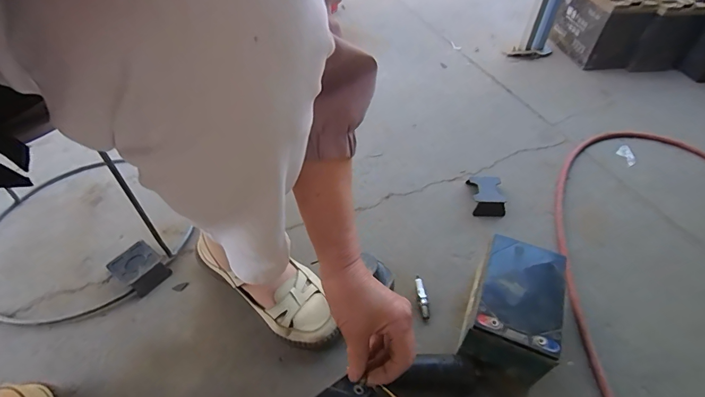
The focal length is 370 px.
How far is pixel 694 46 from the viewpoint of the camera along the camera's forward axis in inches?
36.53

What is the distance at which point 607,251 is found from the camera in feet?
2.02

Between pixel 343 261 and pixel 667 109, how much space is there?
3.266 ft

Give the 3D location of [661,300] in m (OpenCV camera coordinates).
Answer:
(0.466, 0.153, 0.560)

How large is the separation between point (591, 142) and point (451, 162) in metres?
0.31

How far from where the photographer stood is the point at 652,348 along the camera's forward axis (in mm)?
514

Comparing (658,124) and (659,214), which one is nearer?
(659,214)

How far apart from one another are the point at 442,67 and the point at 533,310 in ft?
2.52

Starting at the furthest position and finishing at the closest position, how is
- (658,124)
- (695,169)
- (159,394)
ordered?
1. (658,124)
2. (695,169)
3. (159,394)

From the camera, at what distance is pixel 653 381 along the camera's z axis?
478 mm

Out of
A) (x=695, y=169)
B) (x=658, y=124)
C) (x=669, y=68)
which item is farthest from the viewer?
(x=669, y=68)

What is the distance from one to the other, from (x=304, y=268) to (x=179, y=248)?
0.22 metres

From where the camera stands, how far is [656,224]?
25.70 inches

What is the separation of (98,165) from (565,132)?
3.224 ft

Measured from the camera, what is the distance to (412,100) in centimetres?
95.1

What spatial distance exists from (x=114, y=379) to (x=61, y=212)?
35.7cm

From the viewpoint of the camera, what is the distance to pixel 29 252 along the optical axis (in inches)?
23.97

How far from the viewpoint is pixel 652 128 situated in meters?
0.85

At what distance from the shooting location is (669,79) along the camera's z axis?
979 millimetres

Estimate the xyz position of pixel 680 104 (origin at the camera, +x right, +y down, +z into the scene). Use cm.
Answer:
(82.6, -23.6, 93.5)

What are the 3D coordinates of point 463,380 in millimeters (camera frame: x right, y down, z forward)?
(136, 222, 454)

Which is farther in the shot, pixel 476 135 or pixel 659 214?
pixel 476 135

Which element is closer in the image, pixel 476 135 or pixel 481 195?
pixel 481 195
